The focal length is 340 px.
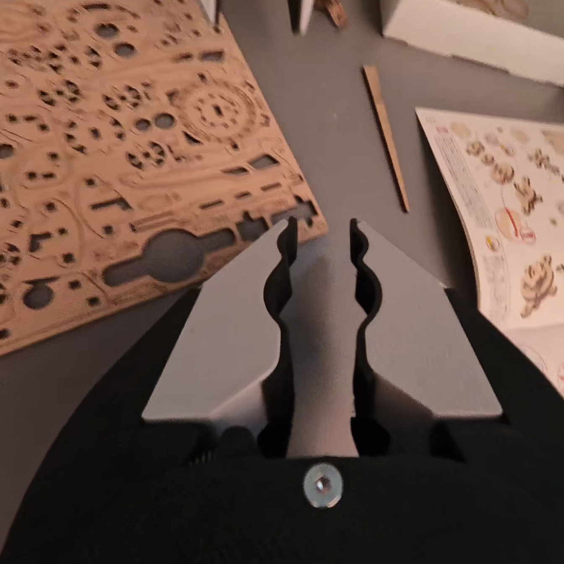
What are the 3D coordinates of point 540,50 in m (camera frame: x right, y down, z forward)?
(0.192, -0.172, 0.209)

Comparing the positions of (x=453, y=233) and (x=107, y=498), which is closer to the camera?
(x=107, y=498)

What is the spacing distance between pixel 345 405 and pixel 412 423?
95 mm

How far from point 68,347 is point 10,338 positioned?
1.8 cm

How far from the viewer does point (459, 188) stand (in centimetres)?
18.0

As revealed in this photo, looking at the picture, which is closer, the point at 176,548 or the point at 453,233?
the point at 176,548

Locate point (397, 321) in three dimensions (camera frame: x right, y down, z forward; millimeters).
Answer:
(30, 9, 82)

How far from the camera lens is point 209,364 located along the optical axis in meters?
0.078

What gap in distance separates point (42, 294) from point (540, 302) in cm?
23.9

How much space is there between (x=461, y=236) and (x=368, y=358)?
151 mm

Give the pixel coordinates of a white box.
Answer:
[470, 30]

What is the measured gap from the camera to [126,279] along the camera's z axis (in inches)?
6.03

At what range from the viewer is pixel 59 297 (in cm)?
14.6

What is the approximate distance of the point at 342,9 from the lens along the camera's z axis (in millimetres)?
204

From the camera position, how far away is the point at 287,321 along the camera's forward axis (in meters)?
0.160

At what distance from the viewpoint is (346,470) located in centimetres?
5.4

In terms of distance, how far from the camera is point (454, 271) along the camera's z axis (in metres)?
0.181
